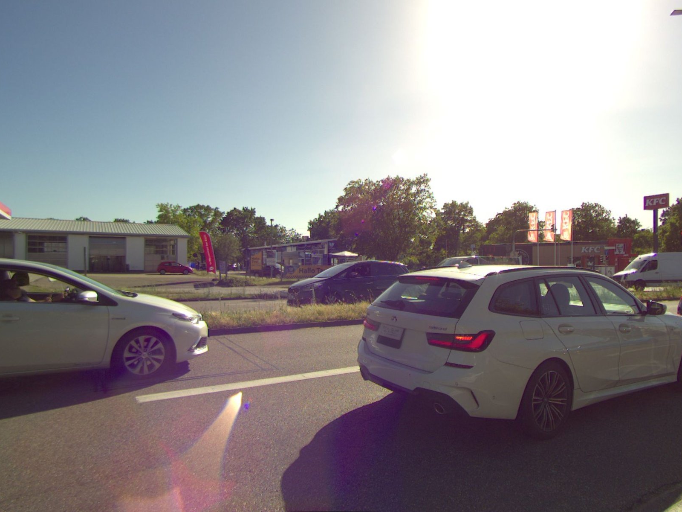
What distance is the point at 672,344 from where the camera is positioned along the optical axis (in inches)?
191

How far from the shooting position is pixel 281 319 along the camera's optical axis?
9.34m

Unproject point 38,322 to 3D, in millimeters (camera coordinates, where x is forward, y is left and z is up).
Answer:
(4571, 3322, -701)

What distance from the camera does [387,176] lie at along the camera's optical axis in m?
33.1

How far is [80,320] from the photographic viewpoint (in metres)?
4.78

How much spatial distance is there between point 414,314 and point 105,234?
55.2m

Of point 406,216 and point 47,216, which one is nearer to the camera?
point 406,216

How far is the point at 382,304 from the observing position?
3.98 metres

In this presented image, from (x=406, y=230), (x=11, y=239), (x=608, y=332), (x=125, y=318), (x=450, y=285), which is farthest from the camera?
(x=11, y=239)

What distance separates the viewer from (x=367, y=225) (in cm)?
2984

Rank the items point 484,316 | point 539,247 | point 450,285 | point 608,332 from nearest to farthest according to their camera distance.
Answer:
point 484,316 → point 450,285 → point 608,332 → point 539,247

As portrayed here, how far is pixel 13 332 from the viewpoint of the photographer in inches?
175

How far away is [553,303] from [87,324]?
5.04 meters

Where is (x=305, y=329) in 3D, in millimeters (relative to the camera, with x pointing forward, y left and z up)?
(8803, 742, -1484)

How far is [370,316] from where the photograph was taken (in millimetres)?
4130

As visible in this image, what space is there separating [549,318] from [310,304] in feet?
23.6

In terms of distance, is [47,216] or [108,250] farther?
[47,216]

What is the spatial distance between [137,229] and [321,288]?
152 feet

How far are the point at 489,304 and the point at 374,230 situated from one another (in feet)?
88.6

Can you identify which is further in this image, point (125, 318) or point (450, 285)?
point (125, 318)

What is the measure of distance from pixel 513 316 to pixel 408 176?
31106mm

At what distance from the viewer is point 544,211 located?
189 feet

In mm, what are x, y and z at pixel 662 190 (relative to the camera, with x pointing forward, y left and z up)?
(78626, -59586, 11639)
